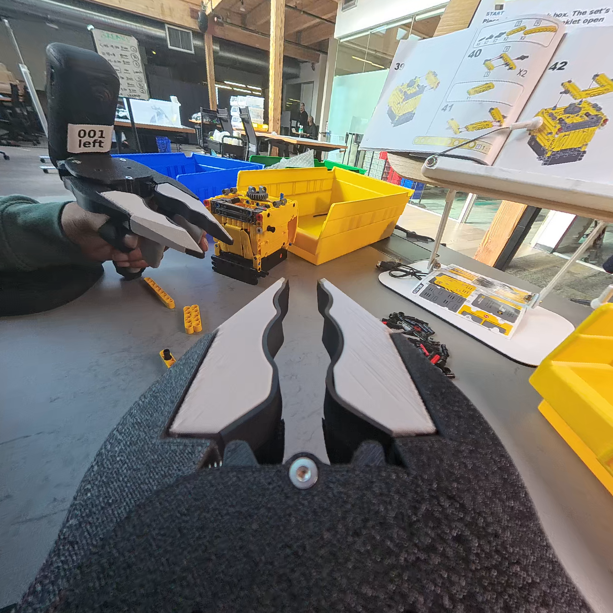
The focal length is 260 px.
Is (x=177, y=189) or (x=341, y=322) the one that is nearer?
(x=341, y=322)

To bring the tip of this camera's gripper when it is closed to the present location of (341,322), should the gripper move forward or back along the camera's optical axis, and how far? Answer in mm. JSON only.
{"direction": "back", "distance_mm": 52}

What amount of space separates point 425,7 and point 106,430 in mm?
5448

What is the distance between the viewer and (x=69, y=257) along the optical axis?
283mm

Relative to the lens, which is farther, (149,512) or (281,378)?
(281,378)

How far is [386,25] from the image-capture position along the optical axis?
13.264ft

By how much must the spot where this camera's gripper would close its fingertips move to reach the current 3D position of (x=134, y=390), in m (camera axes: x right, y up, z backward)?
(-0.134, -0.080, -0.048)

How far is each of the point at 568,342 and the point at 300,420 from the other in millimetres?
208

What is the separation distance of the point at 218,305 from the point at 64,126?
0.204 metres

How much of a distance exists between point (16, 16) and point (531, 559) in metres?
8.182

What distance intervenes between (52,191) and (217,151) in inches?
77.65

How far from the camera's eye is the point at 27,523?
131 millimetres

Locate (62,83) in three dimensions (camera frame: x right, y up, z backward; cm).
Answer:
(-18.9, 17.3, -19.9)

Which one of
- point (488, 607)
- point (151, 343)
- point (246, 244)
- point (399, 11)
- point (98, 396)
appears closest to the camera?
point (488, 607)

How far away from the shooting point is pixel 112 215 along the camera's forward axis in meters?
0.220

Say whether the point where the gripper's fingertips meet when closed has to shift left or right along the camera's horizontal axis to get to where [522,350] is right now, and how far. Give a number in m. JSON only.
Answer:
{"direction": "right", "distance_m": 0.240}

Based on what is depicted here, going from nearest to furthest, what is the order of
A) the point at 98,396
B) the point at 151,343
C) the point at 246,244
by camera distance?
the point at 98,396 → the point at 151,343 → the point at 246,244

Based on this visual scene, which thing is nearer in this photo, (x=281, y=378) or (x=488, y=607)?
(x=488, y=607)

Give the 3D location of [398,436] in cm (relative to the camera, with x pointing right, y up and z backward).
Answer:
(2.2, -3.2, -6.3)

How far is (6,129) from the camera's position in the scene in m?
4.354

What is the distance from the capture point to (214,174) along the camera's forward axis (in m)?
0.465

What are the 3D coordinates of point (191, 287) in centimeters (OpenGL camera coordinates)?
(-14.7, 2.4, -33.0)

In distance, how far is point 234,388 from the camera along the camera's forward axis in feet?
0.240

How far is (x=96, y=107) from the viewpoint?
22.5 cm

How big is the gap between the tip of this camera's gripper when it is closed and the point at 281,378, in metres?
0.108

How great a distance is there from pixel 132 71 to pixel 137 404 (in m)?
2.517

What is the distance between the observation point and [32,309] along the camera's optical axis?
258mm
